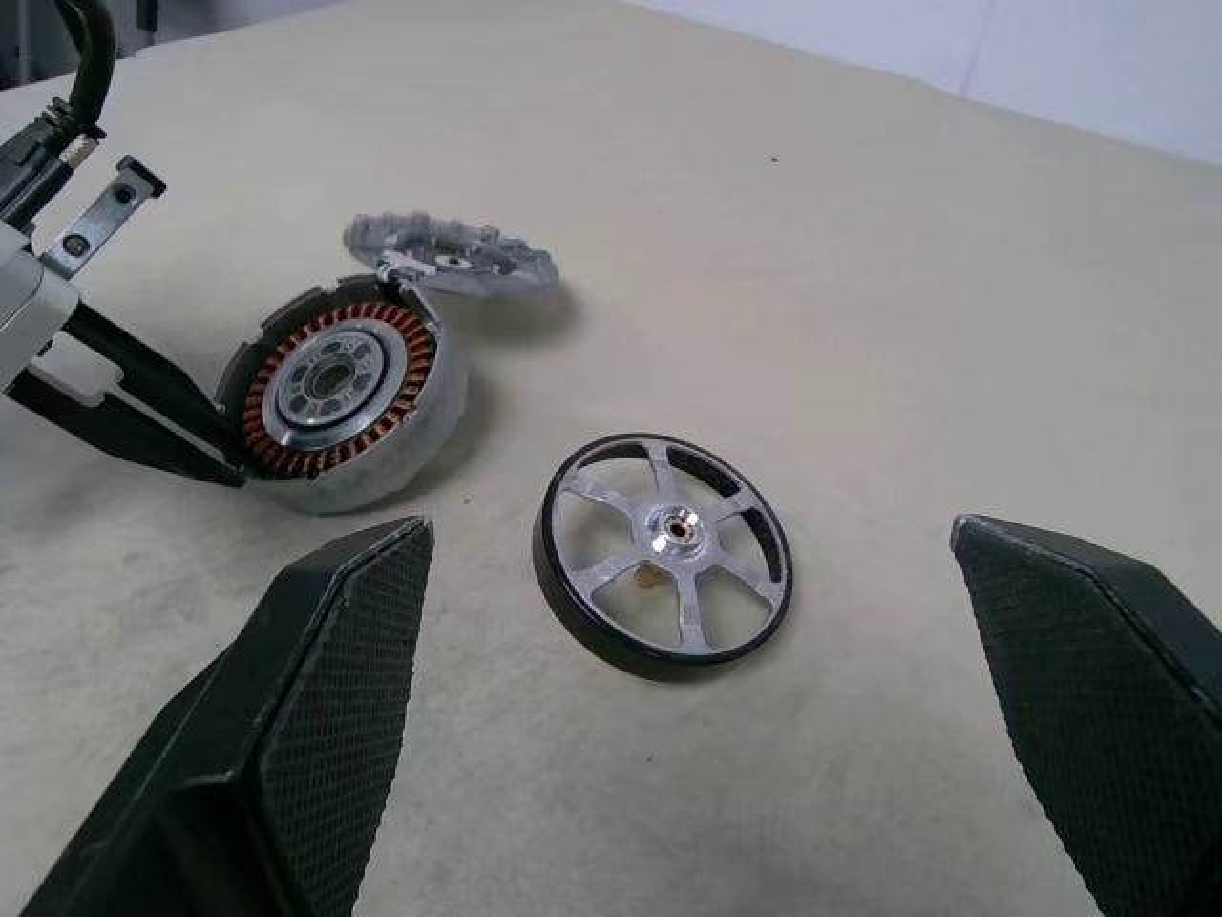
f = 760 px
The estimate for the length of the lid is 3.5 in.
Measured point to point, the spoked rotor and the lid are 5.9 in apart.
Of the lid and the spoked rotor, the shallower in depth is the spoked rotor.
